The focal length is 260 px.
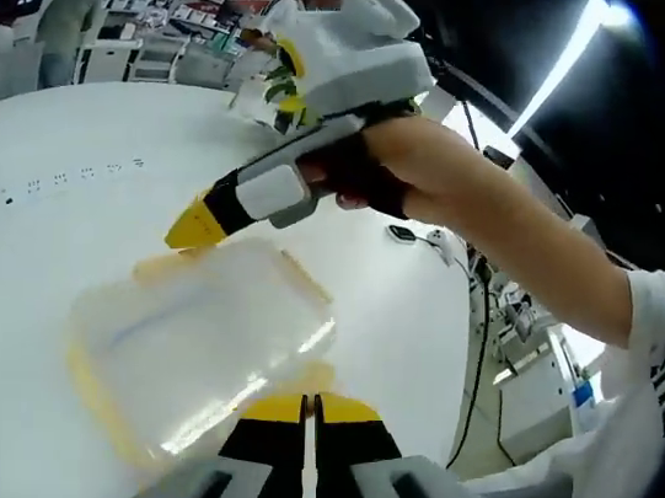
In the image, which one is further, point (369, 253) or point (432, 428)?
point (369, 253)

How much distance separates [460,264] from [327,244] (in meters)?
0.666

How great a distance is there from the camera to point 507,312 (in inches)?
87.89

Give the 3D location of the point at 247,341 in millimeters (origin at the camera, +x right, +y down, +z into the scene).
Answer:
(-77, 84, 218)

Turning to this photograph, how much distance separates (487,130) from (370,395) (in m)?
6.087

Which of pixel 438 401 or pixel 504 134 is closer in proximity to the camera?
pixel 438 401

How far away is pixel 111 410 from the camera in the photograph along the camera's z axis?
4.02 inches

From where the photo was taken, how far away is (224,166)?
0.419 metres

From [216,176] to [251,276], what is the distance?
20.7 cm

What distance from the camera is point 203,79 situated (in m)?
1.931

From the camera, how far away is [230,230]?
0.431 ft

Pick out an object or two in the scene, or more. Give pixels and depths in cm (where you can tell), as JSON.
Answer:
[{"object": "clear plastic container", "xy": [199, 342]}, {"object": "potted plant", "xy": [282, 81], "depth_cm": 50.5}, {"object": "white table", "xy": [33, 239]}]

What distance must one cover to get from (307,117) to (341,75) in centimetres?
38.8

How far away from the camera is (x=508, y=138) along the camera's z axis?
13.978ft

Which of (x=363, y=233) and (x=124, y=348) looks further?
(x=363, y=233)

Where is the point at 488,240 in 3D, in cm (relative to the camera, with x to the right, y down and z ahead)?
(7.9, -0.6, 11.4)

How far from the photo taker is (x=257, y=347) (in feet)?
0.721

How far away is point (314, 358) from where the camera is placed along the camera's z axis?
0.247m
